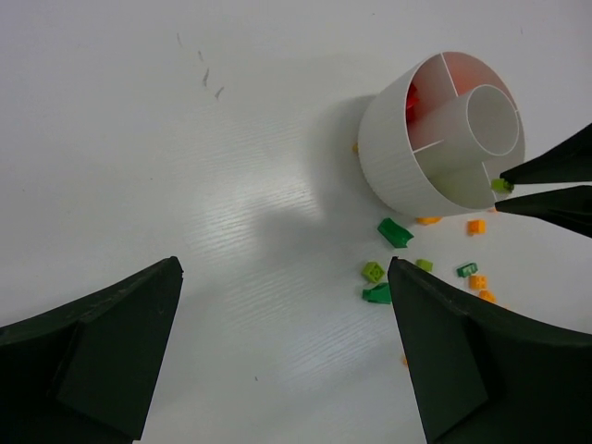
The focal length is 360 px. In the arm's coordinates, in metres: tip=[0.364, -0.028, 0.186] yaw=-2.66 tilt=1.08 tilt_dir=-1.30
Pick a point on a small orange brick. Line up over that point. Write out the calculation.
Small orange brick: pixel (477, 281)
Spot straight below the gripper: (217, 276)
Error right in the image: about 0.303 m
Error up in the image: about -0.007 m
Image right, in the arm's axes = (cos(yaw), sin(yaw)) = (cos(-2.66), sin(-2.66)) = (-0.886, -0.463)
Image up, in the arm's axes = (-sin(yaw), cos(yaw)) = (0.463, -0.886)
Move = error right * image right + error up * image up = 0.303 * (-0.886, -0.463) + (-0.007) * (0.463, -0.886) = (-0.272, -0.134) m
Goal = tip + move = (0.364, -0.028) + (-0.272, -0.134) = (0.092, -0.162) m
Length of the move = sqrt((-0.272)^2 + (-0.134)^2) = 0.303 m
Already lined up (within 0.02 m)? 0.303 >= 0.02, so no
